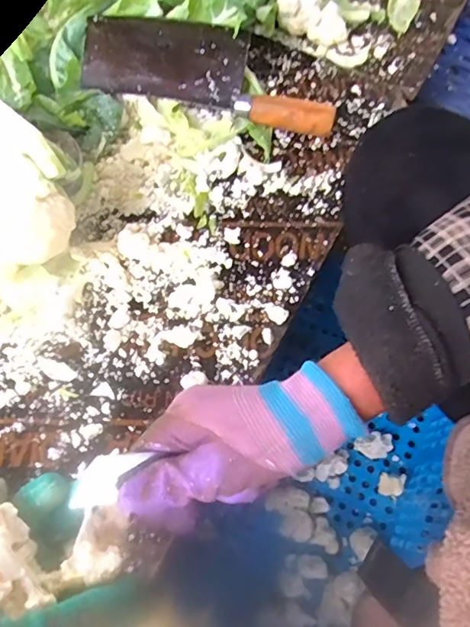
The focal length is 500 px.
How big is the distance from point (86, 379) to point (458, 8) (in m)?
0.638

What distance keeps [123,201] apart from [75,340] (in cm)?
15.1

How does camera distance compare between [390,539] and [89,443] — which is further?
[390,539]

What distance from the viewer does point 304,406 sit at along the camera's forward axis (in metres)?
0.292

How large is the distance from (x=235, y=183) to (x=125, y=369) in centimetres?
22.1

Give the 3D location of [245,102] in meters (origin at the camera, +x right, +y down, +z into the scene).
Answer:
(0.011, -0.220, 0.526)

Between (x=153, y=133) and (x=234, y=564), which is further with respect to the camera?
(x=234, y=564)

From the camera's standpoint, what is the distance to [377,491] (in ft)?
2.452

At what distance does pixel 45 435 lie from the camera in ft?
1.419

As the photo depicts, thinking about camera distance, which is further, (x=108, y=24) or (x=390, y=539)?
(x=390, y=539)

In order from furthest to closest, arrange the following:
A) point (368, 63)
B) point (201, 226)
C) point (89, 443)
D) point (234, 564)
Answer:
point (234, 564)
point (368, 63)
point (201, 226)
point (89, 443)

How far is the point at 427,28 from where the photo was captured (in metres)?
0.623

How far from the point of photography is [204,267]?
481 millimetres

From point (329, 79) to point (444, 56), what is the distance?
27.7 cm

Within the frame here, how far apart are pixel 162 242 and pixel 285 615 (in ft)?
1.759

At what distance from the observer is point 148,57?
539 mm

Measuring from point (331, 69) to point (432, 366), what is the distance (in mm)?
433

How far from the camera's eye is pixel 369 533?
27.20 inches

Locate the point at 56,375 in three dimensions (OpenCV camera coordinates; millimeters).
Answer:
(-159, 55, 448)

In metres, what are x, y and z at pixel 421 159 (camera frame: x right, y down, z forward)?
(0.140, -0.115, 0.378)

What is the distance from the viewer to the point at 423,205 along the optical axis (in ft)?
1.259

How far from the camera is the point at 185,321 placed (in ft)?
1.525

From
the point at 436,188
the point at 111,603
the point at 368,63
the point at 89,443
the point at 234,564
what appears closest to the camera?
the point at 111,603
